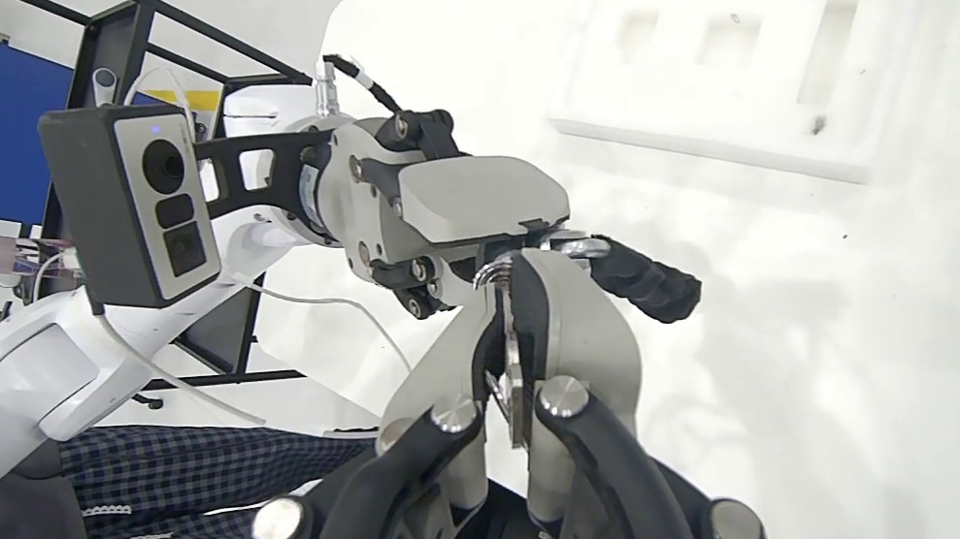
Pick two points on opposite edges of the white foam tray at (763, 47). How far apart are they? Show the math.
Physical size ≈ 30.4 cm
Edges: (580, 5), (905, 59)
Size in the image = √((905 - 580)² + (59 - 5)²) = 329 px
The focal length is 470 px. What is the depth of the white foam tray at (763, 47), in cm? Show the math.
Distance = focal length × physical size / size in the image = 470 × 30.4 / 329 = 43.4 cm
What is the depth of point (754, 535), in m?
0.068
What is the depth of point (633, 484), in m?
0.071
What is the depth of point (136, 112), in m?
0.148
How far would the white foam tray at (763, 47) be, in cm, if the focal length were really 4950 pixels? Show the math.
Distance = focal length × physical size / size in the image = 4950 × 30.4 / 329 = 457.4 cm
